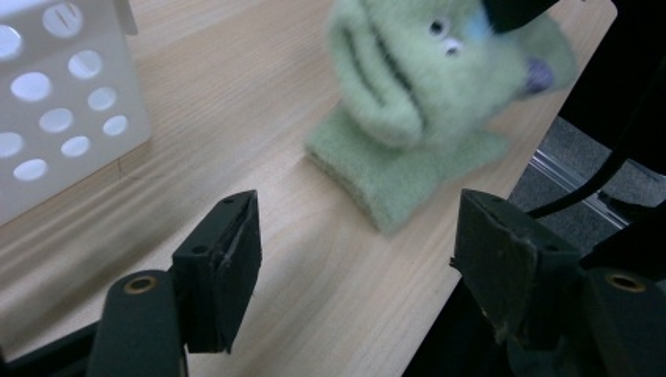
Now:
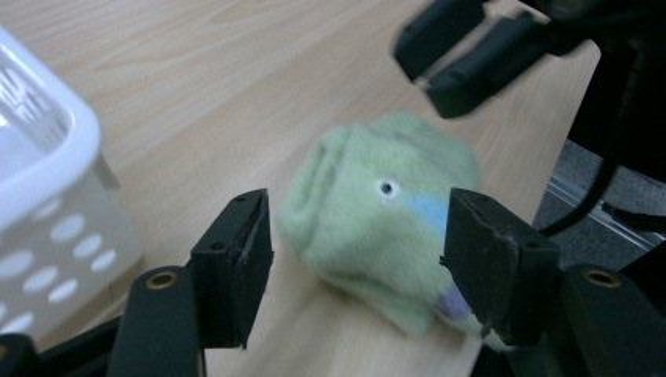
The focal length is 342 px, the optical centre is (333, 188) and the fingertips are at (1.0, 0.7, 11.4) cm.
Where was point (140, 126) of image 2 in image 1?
[152, 25]
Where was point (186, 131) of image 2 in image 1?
[197, 35]
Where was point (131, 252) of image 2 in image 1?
[141, 129]
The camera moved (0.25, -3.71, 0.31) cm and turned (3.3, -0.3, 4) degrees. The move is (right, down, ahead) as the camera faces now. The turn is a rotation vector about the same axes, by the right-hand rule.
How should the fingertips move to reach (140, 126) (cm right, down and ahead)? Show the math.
Match in image 1: (152, 25)
Lens distortion: small
With the camera's turn undone = (152, 25) rotated by (-3.3, 0.3, -4) degrees = (149, 61)
Disparity in y = 61 - 126 = -65 px
Pixels from centre = 61 - 188 = -127 px
Depth = (focal length * move down - pixels from centre * move ahead) / disparity = (342 * (-3.71) - (-127) * 0.31) / (-65) = (-1268.82 - (-39.37)) / (-65) = -1229.45 / (-65) = 18.9 cm
Right of the camera = (x - centre x) * depth / focal length = (140 - 333) * 18.9 / 342 = -10.7 cm
Down from the camera = (y - centre y) * depth / focal length = (126 - 188) * 18.9 / 342 = -3.4 cm
Offset = (right, down, depth) - fingertips = (-10.7, -3.4, 18.9) - (1.0, 0.7, 11.4) = (-11.7, -4.1, 7.5) cm
Between the fingers? no
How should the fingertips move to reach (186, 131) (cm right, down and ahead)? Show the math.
Match in image 1: (197, 35)
Lens distortion: small
With the camera's turn undone = (197, 35) rotated by (-3.3, 0.3, -4) degrees = (193, 68)
Disparity in y = 68 - 131 = -63 px
Pixels from centre = 68 - 188 = -120 px
Depth = (focal length * move down - pixels from centre * move ahead) / disparity = (342 * (-3.71) - (-120) * 0.31) / (-63) = (-1268.82 - (-37.2)) / (-63) = -1231.62 / (-63) = 19.5 cm
Right of the camera = (x - centre x) * depth / focal length = (186 - 333) * 19.5 / 342 = -8.4 cm
Down from the camera = (y - centre y) * depth / focal length = (131 - 188) * 19.5 / 342 = -3.2 cm
Offset = (right, down, depth) - fingertips = (-8.4, -3.2, 19.5) - (1.0, 0.7, 11.4) = (-9.4, -3.9, 8.1) cm
Between the fingers? no
